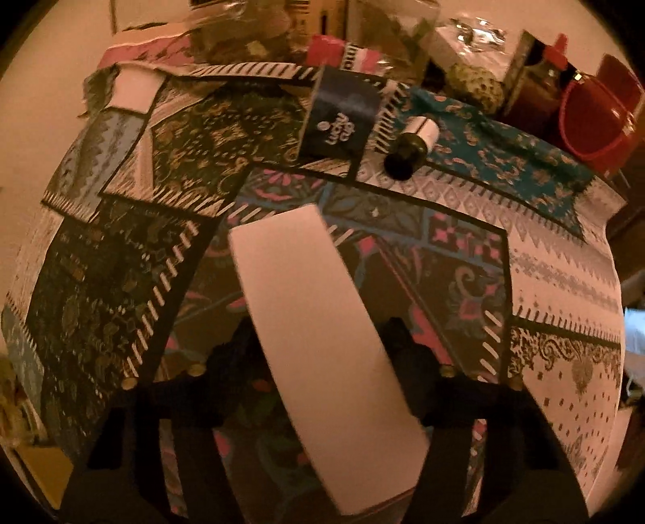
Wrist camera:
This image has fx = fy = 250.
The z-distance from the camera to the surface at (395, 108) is 16.5 cm.
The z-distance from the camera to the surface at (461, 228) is 13.5 cm.
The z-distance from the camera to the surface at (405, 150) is 13.7 cm.
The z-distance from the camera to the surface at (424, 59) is 17.6 cm.
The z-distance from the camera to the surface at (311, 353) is 9.3 cm.
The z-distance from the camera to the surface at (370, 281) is 12.1 cm.
